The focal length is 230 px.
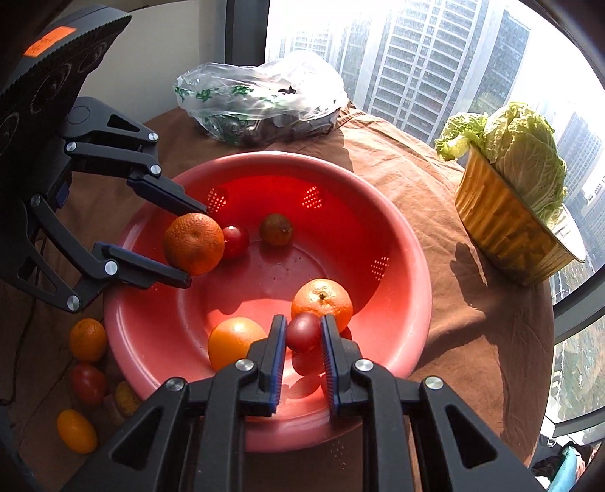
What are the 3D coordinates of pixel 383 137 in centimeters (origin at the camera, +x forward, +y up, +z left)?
(33.8, 21.3, -13.8)

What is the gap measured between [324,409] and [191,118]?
1.478 feet

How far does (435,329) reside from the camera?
0.158 metres

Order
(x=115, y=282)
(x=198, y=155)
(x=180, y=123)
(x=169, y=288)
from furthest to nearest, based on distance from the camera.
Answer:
(x=180, y=123)
(x=198, y=155)
(x=169, y=288)
(x=115, y=282)

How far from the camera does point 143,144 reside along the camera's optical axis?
110 millimetres

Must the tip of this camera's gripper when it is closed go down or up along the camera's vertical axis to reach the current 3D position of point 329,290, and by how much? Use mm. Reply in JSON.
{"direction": "up", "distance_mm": 20}

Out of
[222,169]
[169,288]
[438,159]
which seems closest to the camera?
[169,288]

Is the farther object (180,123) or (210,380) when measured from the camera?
(180,123)

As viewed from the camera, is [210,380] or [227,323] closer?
[210,380]

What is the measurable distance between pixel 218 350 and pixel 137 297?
0.196 feet

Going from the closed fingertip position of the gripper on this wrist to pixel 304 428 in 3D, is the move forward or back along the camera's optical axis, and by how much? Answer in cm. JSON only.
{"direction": "back", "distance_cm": 5.3}

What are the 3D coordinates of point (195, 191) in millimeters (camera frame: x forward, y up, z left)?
(158, 54, 83)

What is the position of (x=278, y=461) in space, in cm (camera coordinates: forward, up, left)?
(10.4, -12.3, 1.5)

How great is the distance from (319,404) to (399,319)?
61 millimetres

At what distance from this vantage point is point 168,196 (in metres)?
0.122

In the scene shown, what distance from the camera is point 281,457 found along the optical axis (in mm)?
106

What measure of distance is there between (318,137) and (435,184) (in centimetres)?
18.7

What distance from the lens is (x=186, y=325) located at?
14.1cm

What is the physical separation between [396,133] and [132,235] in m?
0.433

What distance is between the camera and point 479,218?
8.55 inches

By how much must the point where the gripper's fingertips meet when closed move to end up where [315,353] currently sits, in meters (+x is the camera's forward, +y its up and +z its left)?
(0.014, -0.023, -0.007)

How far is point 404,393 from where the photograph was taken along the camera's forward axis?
67 mm

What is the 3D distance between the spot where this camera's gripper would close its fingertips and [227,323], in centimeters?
4.5

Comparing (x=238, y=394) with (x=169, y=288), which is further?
(x=169, y=288)

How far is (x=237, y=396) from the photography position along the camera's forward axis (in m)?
0.063

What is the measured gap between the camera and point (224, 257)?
0.166 m

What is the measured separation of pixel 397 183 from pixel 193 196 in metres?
0.237
